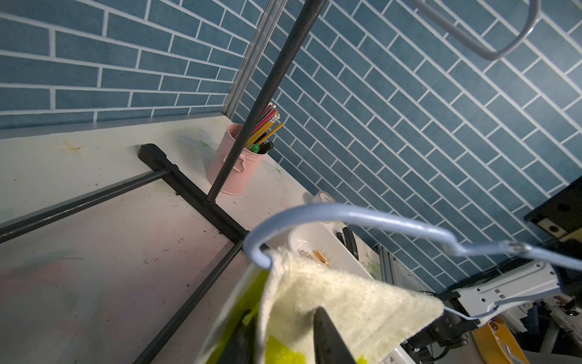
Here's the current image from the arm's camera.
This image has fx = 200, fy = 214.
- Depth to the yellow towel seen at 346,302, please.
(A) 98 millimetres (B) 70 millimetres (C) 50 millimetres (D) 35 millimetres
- (A) 98 millimetres
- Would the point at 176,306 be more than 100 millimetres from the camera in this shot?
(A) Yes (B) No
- (A) Yes
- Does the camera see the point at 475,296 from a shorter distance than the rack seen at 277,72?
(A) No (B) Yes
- (A) No
